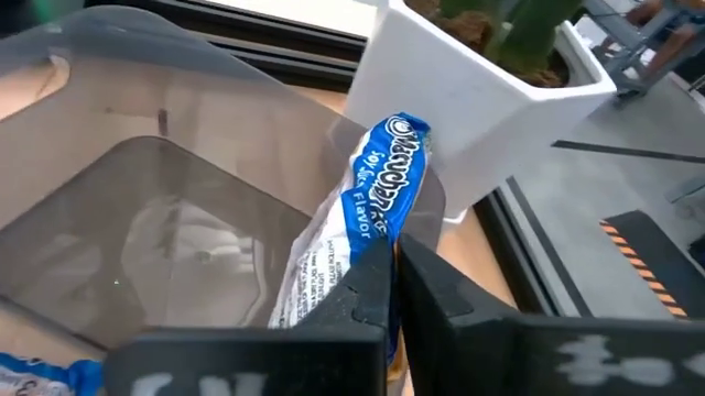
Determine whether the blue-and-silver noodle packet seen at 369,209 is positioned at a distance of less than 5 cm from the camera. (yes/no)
no
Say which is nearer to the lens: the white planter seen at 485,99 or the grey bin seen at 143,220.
white planter
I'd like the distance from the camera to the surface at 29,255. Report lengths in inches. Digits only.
6.8
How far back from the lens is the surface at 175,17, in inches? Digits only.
11.7
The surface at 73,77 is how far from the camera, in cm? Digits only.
24.0
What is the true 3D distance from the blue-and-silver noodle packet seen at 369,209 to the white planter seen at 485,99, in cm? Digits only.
9.3
